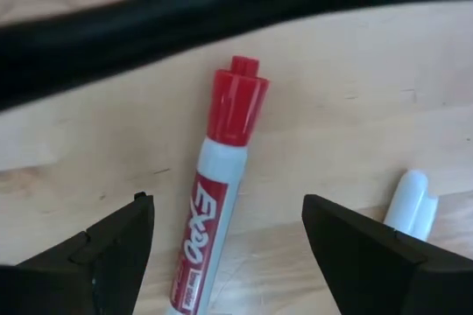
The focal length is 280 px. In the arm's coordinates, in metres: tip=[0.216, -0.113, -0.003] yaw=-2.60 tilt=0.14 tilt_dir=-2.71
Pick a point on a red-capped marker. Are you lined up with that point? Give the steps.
Red-capped marker: pixel (215, 197)
Spot straight below the gripper: (232, 209)
Error right in the image ≈ -0.007 m
Error up in the image ≈ 0.008 m
Image right, in the arm's axes = (cos(yaw), sin(yaw)) = (cos(-2.60), sin(-2.60)) = (-0.857, -0.516)
Image up, in the arm's axes = (-sin(yaw), cos(yaw)) = (0.516, -0.857)
Move = error right × image right + error up × image up = -0.007 × (-0.857, -0.516) + 0.008 × (0.516, -0.857) = (0.010, -0.003) m
Goal = tip + move = (0.216, -0.113) + (0.010, -0.003) = (0.226, -0.116) m
Length of the move = √(0.010² + (-0.003)²) = 0.010 m
Lined up (within 0.02 m)? 0.010 < 0.02, so yes
